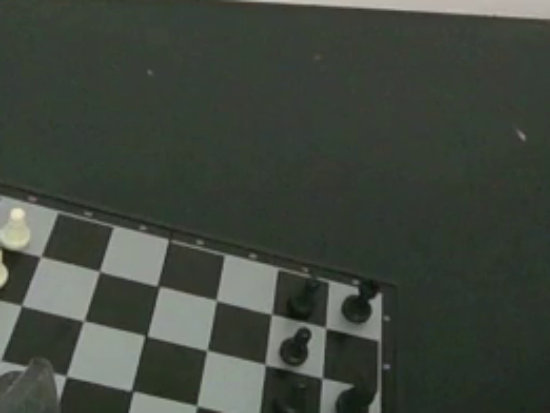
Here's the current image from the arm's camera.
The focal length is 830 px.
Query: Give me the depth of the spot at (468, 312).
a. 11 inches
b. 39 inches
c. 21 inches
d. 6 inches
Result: c. 21 inches
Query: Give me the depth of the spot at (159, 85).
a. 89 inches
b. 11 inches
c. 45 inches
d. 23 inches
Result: d. 23 inches
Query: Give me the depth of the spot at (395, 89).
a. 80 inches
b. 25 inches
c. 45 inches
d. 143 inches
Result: b. 25 inches
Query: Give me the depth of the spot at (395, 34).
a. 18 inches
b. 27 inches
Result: b. 27 inches
